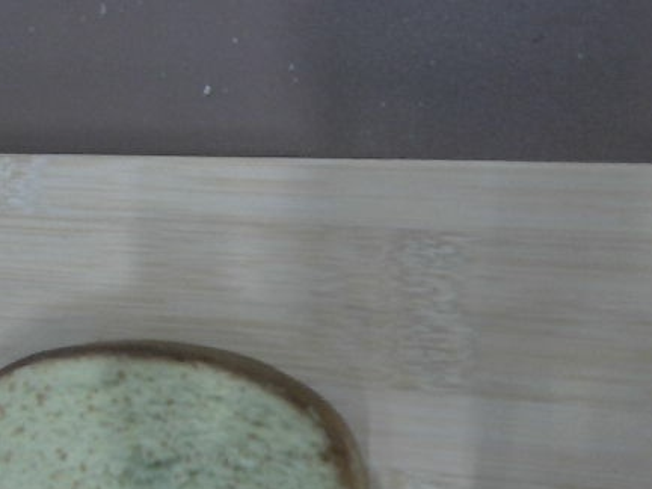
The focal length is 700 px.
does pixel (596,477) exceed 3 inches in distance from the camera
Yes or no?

Yes.

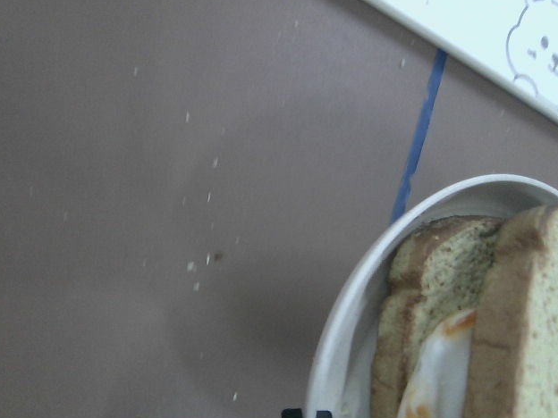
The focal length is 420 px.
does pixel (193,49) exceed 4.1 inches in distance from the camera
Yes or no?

Yes.

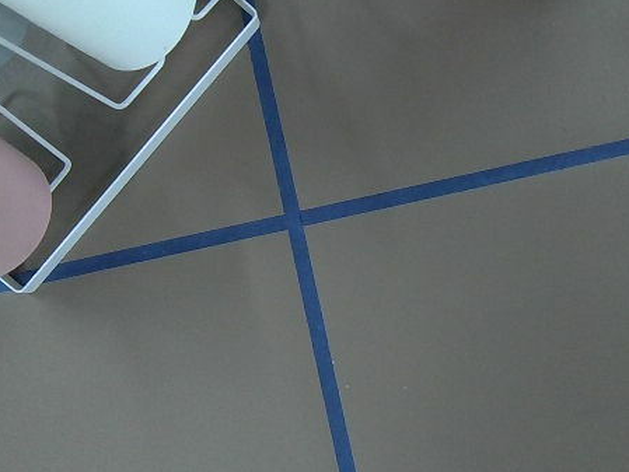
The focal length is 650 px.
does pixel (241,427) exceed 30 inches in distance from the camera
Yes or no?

No.

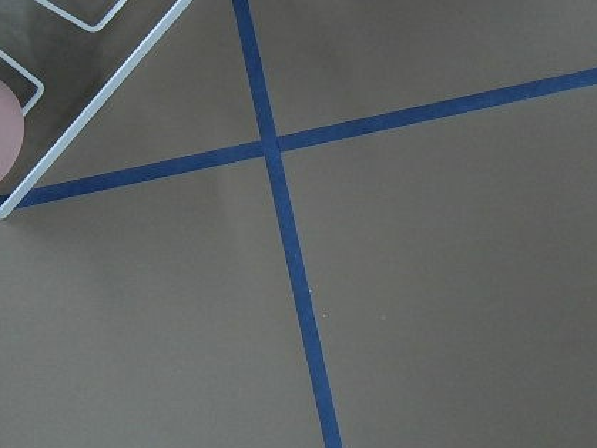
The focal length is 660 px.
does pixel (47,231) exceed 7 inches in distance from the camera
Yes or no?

Yes.

